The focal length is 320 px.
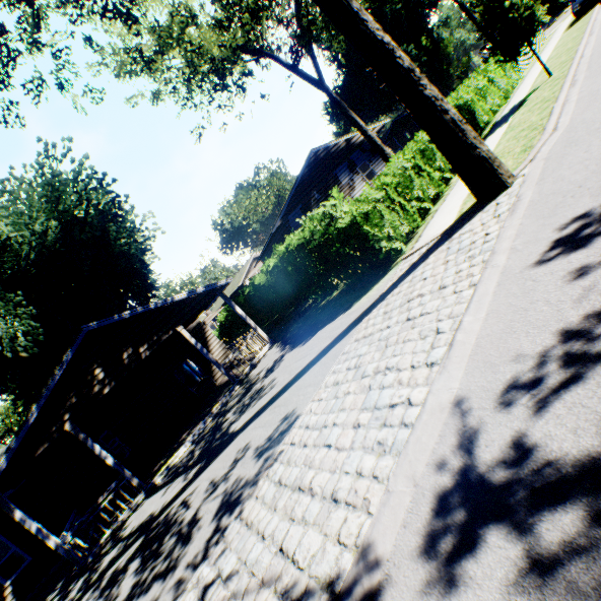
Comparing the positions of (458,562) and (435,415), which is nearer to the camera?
(458,562)

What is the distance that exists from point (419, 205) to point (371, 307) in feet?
15.9

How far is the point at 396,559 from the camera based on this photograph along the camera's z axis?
2.79 metres

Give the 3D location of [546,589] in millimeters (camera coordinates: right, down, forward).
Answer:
(1497, 1759, 1975)

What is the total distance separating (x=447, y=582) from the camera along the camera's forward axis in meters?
2.38

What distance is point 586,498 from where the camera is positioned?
7.17ft

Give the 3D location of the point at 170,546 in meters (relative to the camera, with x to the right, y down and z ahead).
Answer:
(-2.70, 5.08, 6.52)

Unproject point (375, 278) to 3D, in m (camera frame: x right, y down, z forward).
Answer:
(2.44, -0.72, 10.76)

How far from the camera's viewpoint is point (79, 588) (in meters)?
8.84

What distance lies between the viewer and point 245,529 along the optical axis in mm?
4893

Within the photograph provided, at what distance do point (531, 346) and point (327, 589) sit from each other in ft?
10.6

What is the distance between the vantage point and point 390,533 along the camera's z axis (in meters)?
3.03

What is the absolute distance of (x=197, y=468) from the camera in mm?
9259

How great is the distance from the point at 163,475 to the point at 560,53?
1047 inches

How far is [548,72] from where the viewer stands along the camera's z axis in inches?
560

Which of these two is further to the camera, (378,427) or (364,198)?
(364,198)

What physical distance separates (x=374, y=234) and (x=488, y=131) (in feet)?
33.1

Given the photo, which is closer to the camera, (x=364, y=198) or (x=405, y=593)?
(x=405, y=593)

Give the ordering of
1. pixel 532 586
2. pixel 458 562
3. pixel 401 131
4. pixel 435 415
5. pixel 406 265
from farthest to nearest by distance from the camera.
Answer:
pixel 401 131, pixel 406 265, pixel 435 415, pixel 458 562, pixel 532 586

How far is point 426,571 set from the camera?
8.35ft

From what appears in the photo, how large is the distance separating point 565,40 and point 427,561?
2783cm

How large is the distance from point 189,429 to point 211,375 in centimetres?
448

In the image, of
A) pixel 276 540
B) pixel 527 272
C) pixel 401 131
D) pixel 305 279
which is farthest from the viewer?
pixel 401 131
